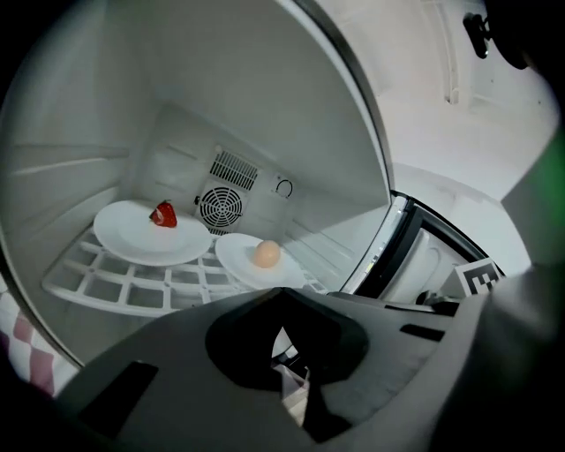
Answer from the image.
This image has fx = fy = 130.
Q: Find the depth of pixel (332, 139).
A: 4.6 in
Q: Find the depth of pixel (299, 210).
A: 13.2 in
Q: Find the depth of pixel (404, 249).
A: 6.6 in
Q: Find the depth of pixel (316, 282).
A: 9.8 in
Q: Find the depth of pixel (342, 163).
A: 6.1 in
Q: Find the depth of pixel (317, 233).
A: 11.2 in
